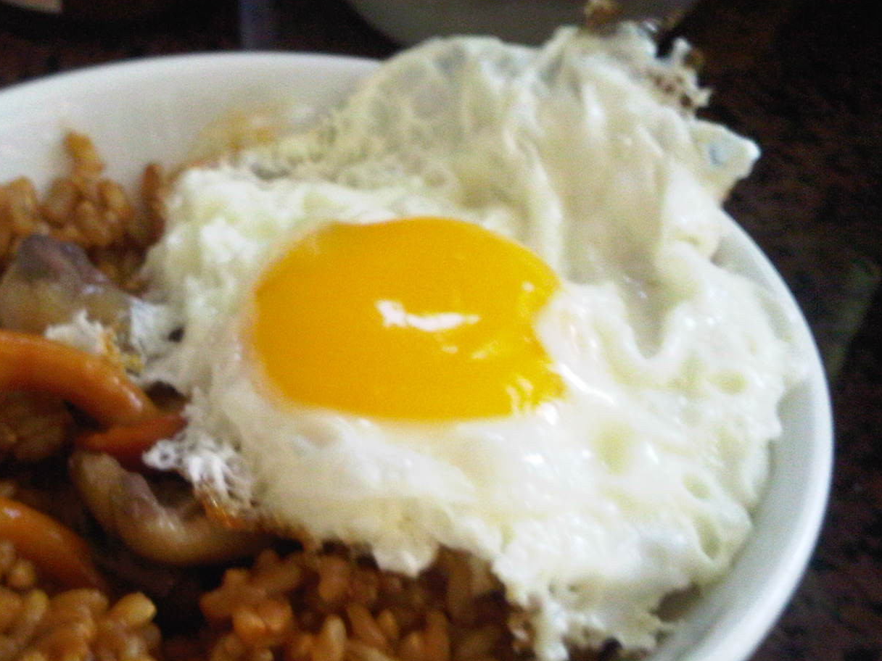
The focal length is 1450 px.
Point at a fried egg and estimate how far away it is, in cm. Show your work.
Location: (484, 335)
Endpoints: (169, 216), (775, 435)
Size in pixels = √((775 − 169)² + (435 − 216)²) = 644 px
True size ≈ 9.4 cm
Depth = focal length × true size ÷ size in pixels = 1450 × 9.4 ÷ 644 = 21.2 cm
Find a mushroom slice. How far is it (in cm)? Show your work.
Location: (157, 516)
Endpoints: (72, 475), (250, 554)
Size in pixels = √((250 − 72)² + (554 − 475)²) = 195 px
True size ≈ 2.8 cm
Depth = focal length × true size ÷ size in pixels = 1450 × 2.8 ÷ 195 = 20.8 cm
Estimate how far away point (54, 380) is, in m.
0.221
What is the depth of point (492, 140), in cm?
24.0
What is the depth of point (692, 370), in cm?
21.0
